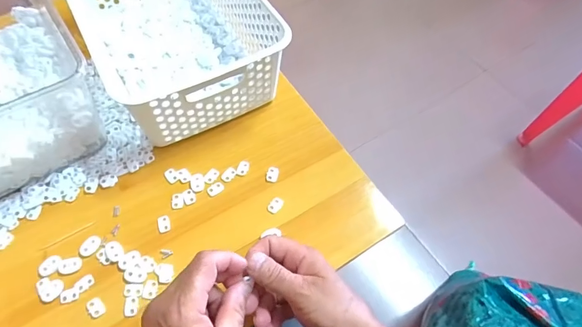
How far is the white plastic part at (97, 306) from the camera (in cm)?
39.0
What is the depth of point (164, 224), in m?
0.435
